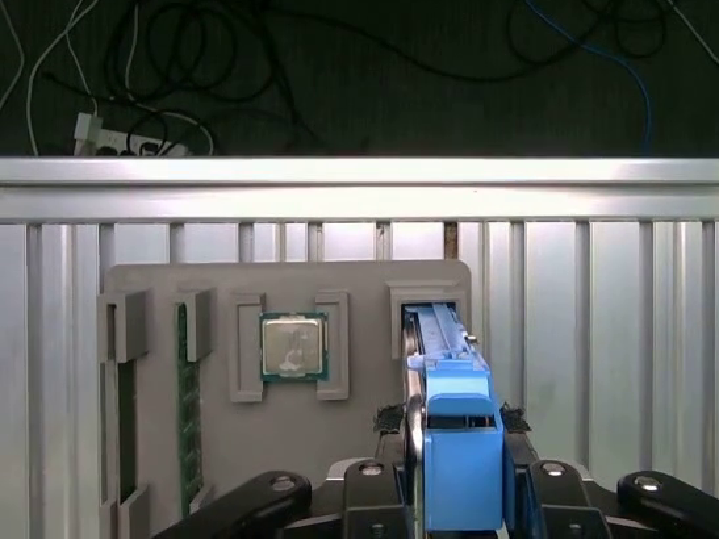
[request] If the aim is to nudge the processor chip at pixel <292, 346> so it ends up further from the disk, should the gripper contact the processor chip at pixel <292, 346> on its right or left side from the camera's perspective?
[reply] right
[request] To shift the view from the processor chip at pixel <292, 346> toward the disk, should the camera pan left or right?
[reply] right
